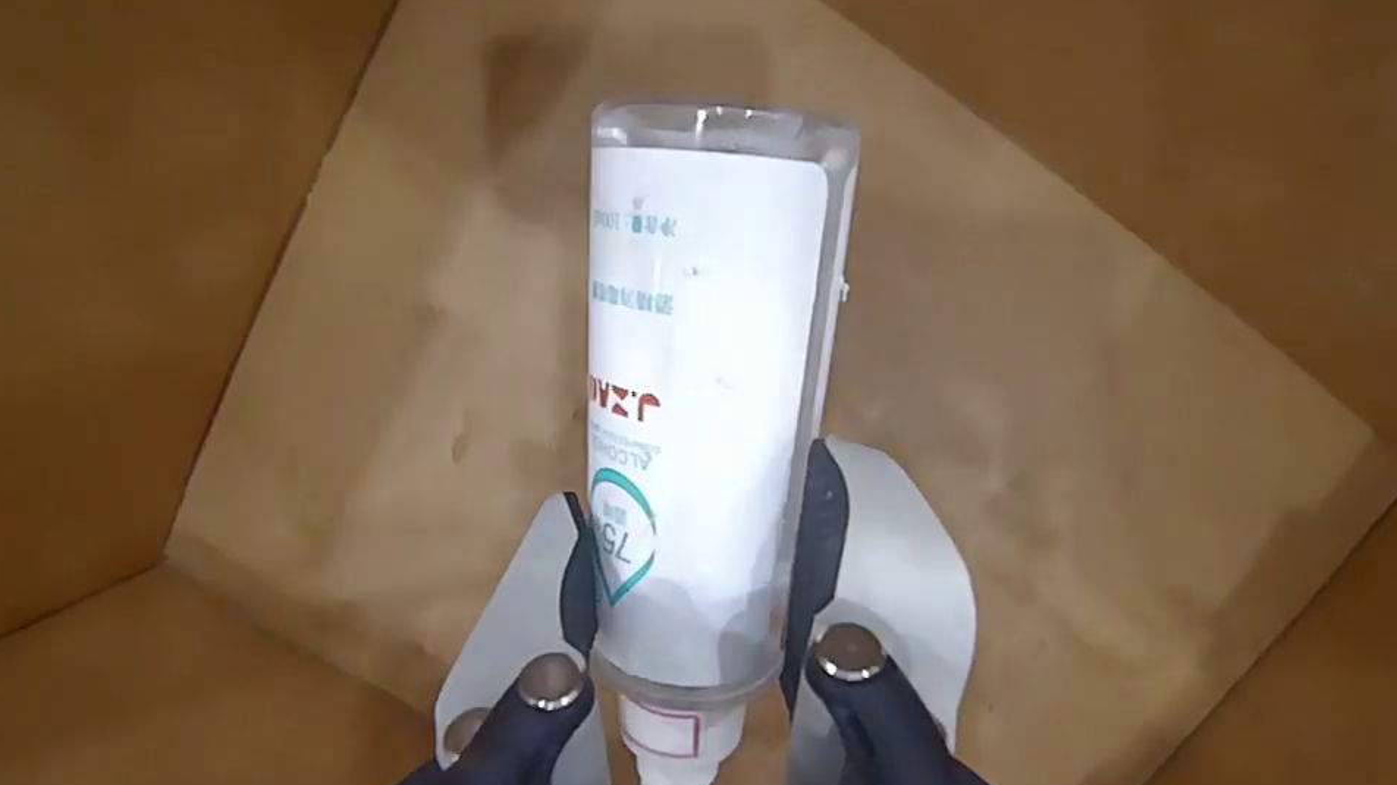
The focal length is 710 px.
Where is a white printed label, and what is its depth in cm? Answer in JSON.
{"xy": [705, 311], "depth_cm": 9.3}
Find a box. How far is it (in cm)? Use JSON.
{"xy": [99, 132], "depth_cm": 11.0}
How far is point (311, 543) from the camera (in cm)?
20.3
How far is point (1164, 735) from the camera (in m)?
0.21
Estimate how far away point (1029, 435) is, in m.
0.19
